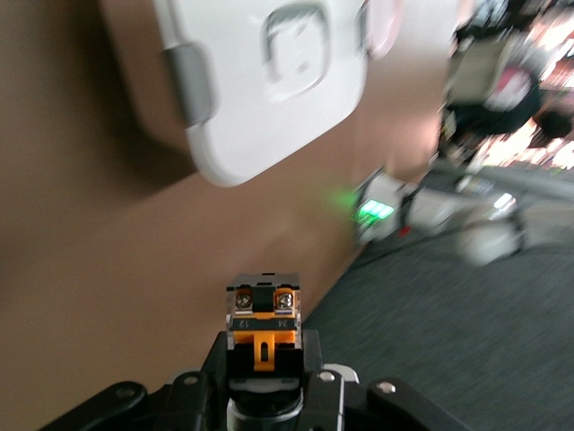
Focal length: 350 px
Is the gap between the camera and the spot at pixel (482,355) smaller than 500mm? no
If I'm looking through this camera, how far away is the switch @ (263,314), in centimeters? Somewhere near 13.6cm.
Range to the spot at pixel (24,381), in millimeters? 408mm or so.
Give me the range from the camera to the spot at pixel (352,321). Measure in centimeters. Approximately 102.3cm.
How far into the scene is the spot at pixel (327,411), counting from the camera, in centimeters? I'd say 9.3cm.
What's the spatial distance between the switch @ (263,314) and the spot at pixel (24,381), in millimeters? Estimated: 435mm.
